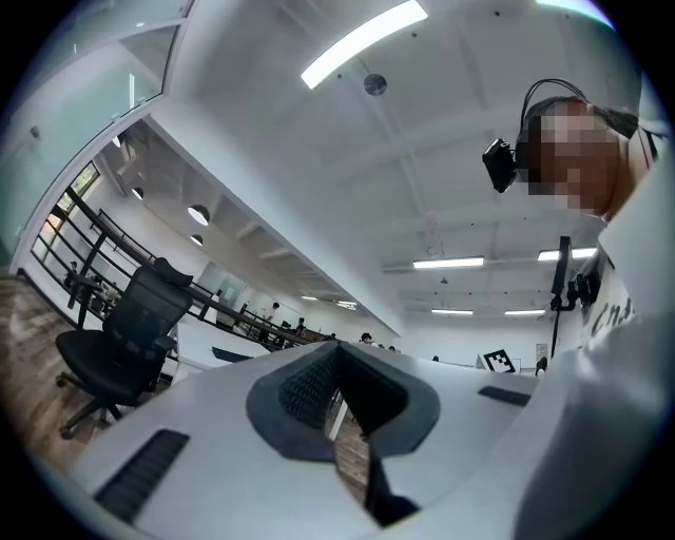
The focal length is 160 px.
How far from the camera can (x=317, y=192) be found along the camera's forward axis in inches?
102.22

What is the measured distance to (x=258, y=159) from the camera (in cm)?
177.7

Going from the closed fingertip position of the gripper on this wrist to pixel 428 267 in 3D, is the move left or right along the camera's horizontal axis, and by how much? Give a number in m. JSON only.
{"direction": "right", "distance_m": 1.588}

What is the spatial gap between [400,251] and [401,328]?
3.112m

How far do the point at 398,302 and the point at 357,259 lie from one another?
8.953 feet

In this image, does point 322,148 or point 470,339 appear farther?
point 470,339

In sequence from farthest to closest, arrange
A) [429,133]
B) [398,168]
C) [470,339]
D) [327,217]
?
[470,339] > [327,217] > [398,168] > [429,133]

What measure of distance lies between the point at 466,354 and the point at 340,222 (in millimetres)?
5422

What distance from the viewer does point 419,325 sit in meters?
5.189

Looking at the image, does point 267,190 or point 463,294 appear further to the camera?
point 463,294

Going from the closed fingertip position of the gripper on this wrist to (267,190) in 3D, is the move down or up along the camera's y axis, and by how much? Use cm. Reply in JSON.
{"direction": "up", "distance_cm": 103.3}

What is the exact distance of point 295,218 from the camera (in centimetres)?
222.8

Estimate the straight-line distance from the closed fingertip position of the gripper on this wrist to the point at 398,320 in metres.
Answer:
5.666

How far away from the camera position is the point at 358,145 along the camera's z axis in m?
2.100

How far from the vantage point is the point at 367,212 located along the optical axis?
124.38 inches

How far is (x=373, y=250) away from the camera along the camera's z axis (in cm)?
399.0

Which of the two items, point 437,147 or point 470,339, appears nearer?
point 437,147

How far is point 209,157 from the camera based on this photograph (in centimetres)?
129.0

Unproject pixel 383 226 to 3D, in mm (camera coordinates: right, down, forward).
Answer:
(1011, -839, 3302)

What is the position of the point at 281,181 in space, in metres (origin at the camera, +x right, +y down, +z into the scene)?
(-0.783, -1.184, 2.051)

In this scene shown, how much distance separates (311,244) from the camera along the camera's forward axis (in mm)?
2430

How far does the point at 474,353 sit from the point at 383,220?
4.934m

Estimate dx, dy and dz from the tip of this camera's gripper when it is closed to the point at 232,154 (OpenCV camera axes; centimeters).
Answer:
(-126.5, -139.8, 139.2)

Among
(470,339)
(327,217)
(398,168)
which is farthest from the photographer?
(470,339)

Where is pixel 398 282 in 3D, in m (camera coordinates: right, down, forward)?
(1.863, 0.512, 4.615)

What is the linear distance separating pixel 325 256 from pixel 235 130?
89.76 inches

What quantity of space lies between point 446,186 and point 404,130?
1.098 meters
